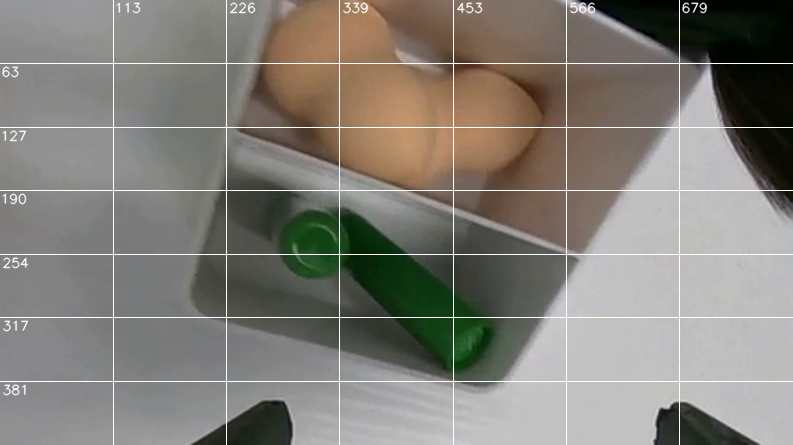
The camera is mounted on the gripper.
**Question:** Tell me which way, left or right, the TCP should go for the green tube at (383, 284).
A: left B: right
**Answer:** A

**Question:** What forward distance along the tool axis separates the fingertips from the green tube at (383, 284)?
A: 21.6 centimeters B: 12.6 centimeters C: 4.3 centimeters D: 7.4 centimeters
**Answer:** D

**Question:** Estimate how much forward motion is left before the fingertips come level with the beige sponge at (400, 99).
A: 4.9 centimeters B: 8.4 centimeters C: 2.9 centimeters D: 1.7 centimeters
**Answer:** B

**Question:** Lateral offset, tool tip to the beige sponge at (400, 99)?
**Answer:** Left: 1.9 centimeters.

